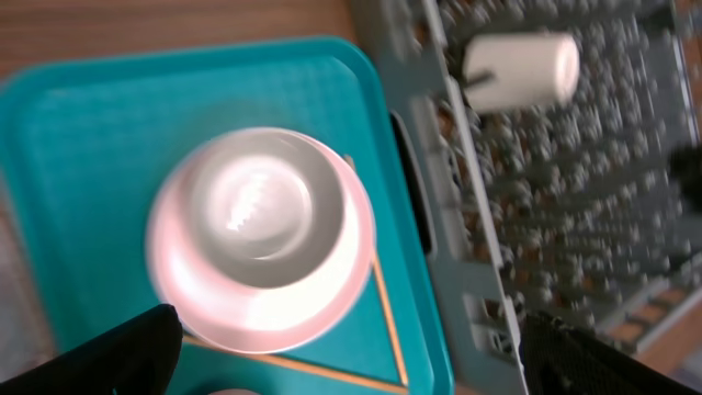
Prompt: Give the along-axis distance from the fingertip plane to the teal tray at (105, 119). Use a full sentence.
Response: The remaining forward travel before the fingers are even with the teal tray at (105, 119) is 19.8 cm.

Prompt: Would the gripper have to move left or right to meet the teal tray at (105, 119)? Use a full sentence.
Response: From the hand's current position, the teal tray at (105, 119) is to the left.

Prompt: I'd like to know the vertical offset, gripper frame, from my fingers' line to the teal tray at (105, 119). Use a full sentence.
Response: To line the gripper up with the teal tray at (105, 119) in its own frame, it must move 0.8 cm up.

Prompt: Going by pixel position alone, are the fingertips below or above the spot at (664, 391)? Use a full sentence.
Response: The fingertips appear above the spot at (664, 391) in the image.

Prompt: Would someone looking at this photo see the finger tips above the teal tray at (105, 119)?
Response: No.

